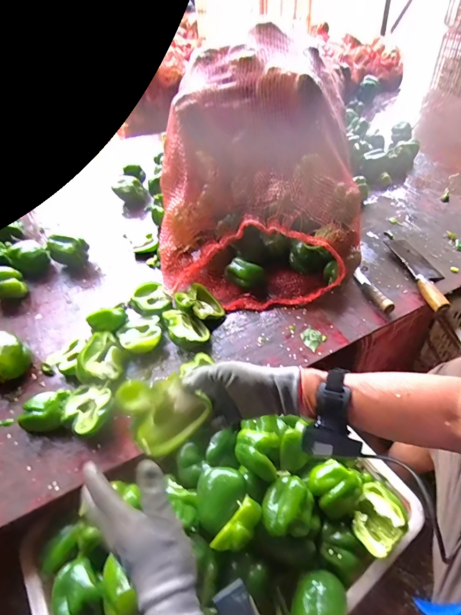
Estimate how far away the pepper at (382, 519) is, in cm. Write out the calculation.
Edge pixels: (376, 480), (376, 559)
Real size ≈ 11.1 cm
Apparent size = 559 - 480 = 79 px
Focal length ≈ 340 px
Depth = focal length * real size / apparent size = 340 * 11.1 / 79 = 47.8 cm
